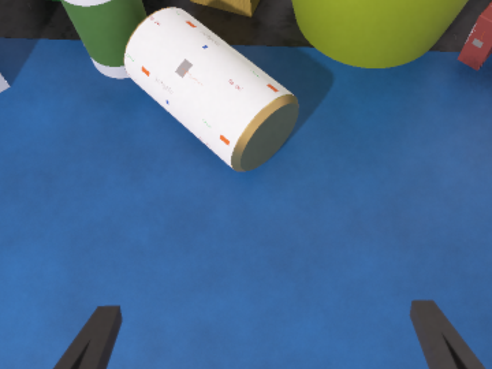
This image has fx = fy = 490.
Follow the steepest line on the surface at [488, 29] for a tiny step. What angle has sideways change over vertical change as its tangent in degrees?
1°
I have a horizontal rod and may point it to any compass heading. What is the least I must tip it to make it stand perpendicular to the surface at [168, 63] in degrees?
59°
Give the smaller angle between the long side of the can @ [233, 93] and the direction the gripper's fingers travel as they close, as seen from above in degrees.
45°
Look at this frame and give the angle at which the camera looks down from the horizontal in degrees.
65°
